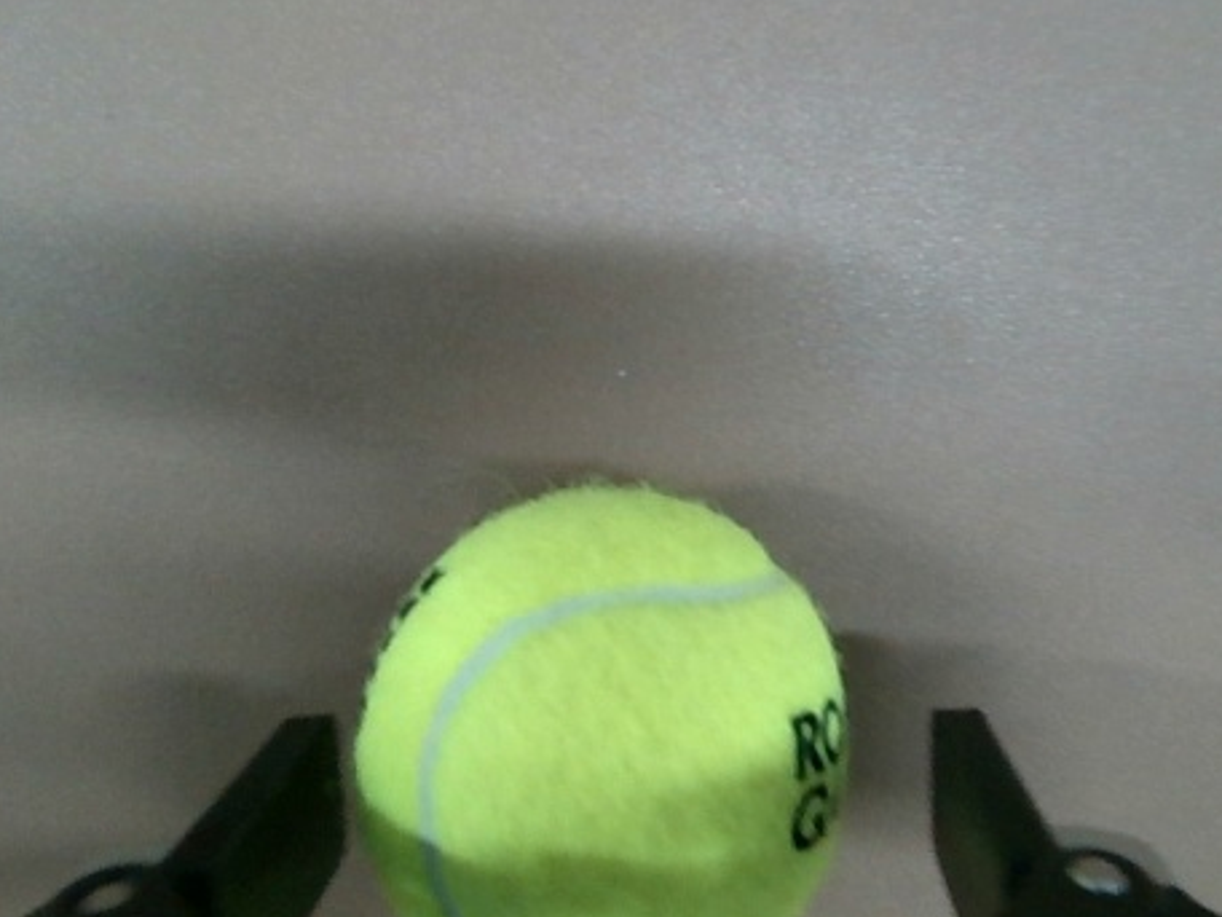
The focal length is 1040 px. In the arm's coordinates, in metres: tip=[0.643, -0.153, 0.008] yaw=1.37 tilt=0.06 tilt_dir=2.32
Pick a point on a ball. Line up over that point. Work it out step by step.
Ball: pixel (601, 746)
Where the gripper would land: (637, 741)
Offset right in the image ≈ -0.004 m
Offset up in the image ≈ 0.014 m
Image right, in the arm's axes = (cos(yaw), sin(yaw)) = (cos(1.37), sin(1.37)) = (0.199, 0.980)
Image up, in the arm's axes = (-sin(yaw), cos(yaw)) = (-0.980, 0.199)
Move = offset right * image right + offset up * image up = -0.004 * (0.199, 0.980) + 0.014 * (-0.980, 0.199) = (-0.015, -0.001) m
New position = tip + move = (0.643, -0.153) + (-0.015, -0.001) = (0.628, -0.154) m
Length of the move = sqrt((-0.015)^2 + (-0.001)^2) = 0.015 m
Lined up to begin with (within 0.02 m)? 0.015 < 0.02, so yes
